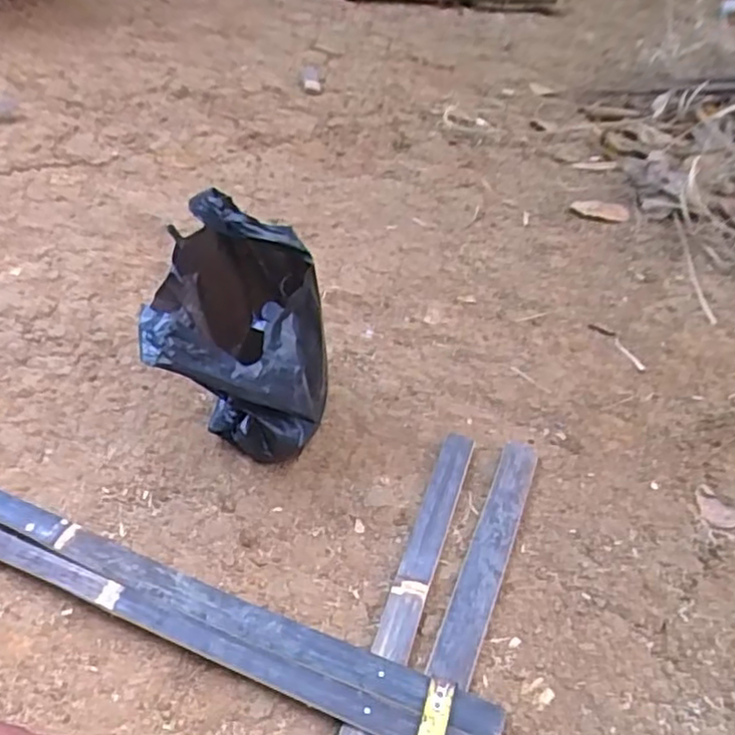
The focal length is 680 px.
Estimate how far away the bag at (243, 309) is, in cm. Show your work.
Edges: (231, 199), (233, 447)
True size ≈ 21.9 cm
Apparent size = √((233 − 231)² + (447 − 199)²) = 248 px
Distance from the camera = focal length × true size ÷ apparent size = 680 × 21.9 ÷ 248 = 60.0 cm
